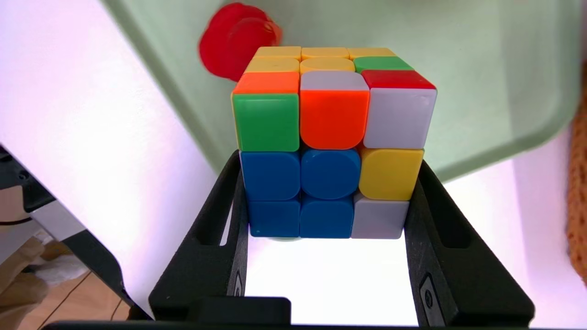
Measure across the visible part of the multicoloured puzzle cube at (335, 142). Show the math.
Actual span ~ 6.0 cm
Edges: (237, 141), (424, 143)
Span in pixels = sqrt((424 - 237)**2 + (143 - 141)**2) = 187 px
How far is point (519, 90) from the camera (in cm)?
22.0
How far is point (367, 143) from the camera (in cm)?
9.6
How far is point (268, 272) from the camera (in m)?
0.30
